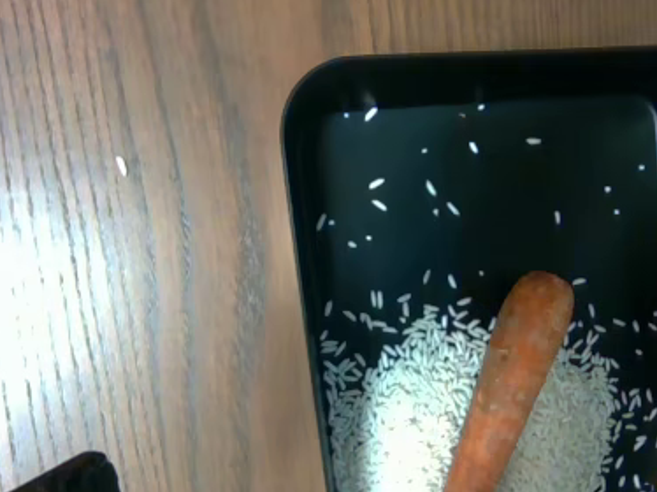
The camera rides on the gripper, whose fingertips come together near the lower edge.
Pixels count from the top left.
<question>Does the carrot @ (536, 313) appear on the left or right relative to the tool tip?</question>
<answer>From what I can see, right.</answer>
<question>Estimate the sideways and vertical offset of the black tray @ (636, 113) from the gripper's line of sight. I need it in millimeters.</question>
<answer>116 mm right and 26 mm up should do it.</answer>
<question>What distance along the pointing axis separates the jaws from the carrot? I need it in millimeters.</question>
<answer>Estimated 123 mm.</answer>
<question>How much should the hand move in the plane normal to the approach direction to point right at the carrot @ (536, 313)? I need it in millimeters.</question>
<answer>Aligning the claw with the carrot @ (536, 313) in the end effector's frame takes 61 mm right and 38 mm down.</answer>
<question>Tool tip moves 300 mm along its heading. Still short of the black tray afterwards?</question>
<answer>no</answer>
